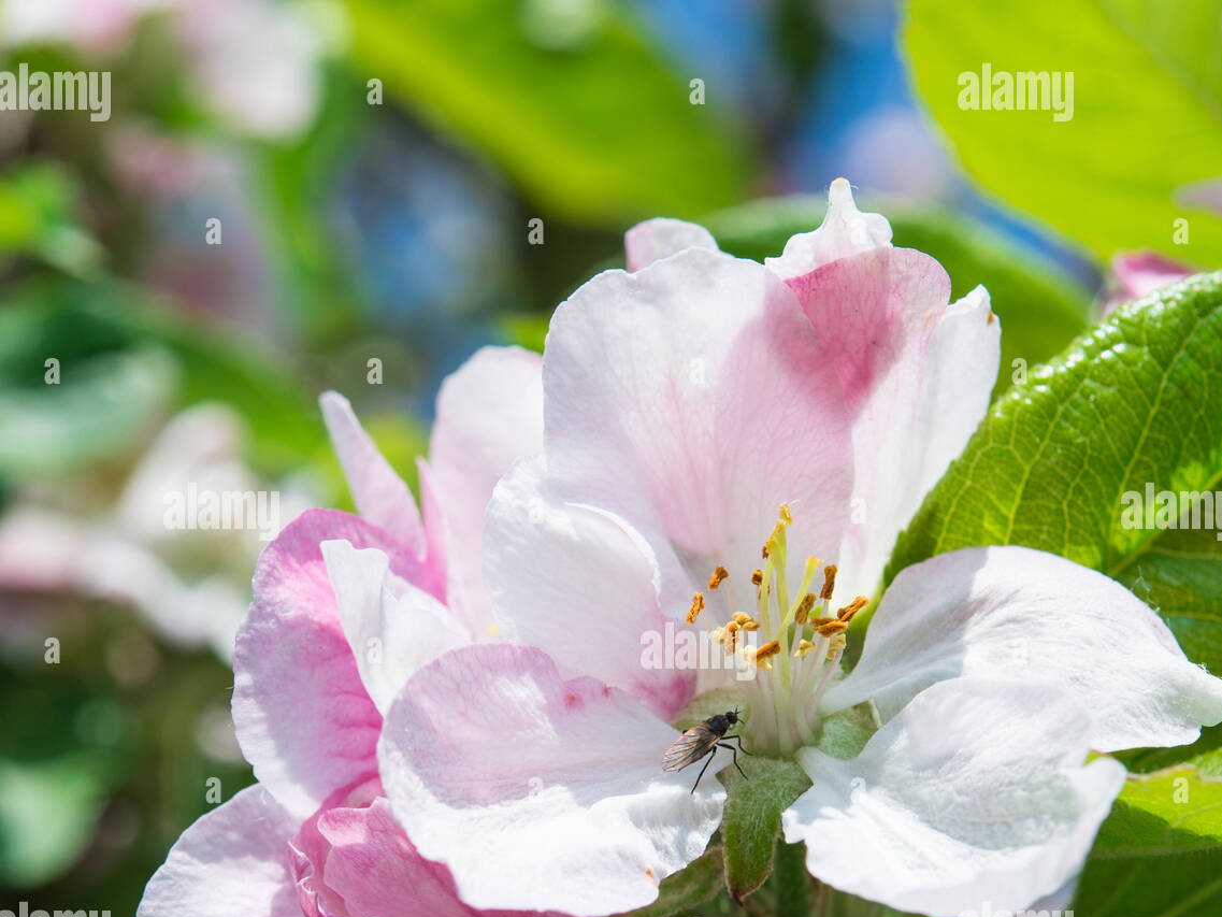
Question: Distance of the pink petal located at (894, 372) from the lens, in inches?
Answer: 5.1

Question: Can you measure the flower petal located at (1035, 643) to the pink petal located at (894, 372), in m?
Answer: 0.018

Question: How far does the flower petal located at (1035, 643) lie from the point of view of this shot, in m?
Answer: 0.123

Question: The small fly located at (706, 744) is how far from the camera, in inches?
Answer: 5.1

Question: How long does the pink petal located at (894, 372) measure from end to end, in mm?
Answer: 22

